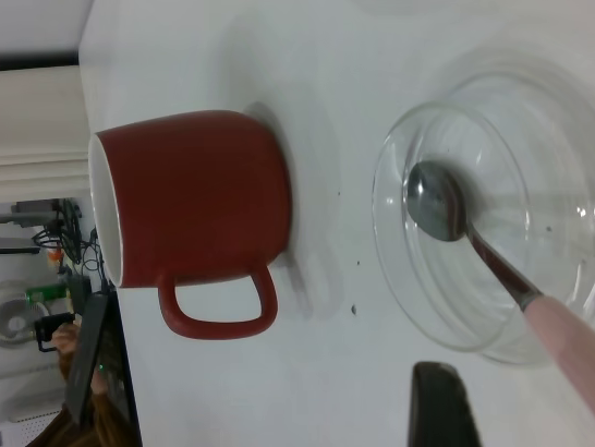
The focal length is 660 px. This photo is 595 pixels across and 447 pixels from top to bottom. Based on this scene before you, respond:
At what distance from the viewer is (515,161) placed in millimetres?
198

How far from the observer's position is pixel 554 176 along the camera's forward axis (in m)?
0.185

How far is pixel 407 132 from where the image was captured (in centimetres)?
24.5

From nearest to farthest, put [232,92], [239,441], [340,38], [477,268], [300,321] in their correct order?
1. [477,268]
2. [340,38]
3. [300,321]
4. [232,92]
5. [239,441]

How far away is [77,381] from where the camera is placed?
143.1 cm

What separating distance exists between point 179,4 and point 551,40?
1.124 ft

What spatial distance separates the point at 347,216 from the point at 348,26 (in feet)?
0.264

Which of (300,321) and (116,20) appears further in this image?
(116,20)

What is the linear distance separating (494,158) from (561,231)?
3.3cm

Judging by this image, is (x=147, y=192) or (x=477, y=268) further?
(x=147, y=192)

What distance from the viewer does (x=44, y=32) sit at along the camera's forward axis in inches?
32.95

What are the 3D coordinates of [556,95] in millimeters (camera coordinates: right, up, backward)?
(70, 35, -181)

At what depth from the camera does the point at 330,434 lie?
0.346 metres

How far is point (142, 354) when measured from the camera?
81.9 cm

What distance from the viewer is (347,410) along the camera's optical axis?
0.324 meters

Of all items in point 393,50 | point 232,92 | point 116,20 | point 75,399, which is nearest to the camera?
point 393,50

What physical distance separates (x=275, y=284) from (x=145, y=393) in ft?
1.692

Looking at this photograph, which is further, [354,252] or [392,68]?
[354,252]

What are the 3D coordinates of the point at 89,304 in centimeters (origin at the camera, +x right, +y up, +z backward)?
(-47.6, -18.6, -153.0)

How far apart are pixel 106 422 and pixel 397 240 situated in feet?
5.123

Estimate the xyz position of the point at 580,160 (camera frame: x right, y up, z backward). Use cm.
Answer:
(7.5, 1.7, -17.7)

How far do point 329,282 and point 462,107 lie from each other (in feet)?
0.428

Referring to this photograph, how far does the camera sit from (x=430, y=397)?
108mm
